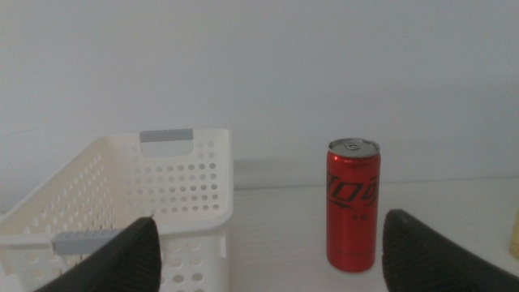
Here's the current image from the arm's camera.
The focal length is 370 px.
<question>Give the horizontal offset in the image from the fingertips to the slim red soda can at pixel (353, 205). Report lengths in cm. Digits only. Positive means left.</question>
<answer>-9.8</answer>
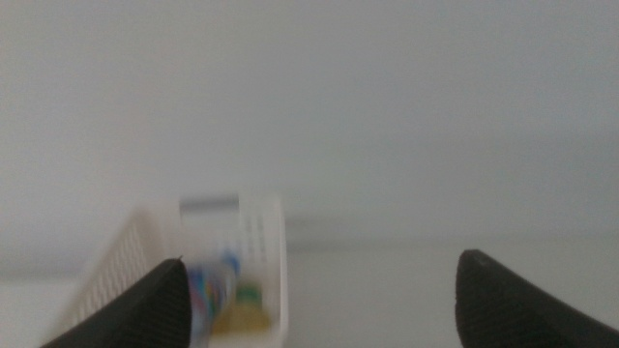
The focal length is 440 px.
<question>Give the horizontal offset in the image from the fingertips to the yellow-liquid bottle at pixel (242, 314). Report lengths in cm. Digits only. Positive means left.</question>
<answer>7.8</answer>
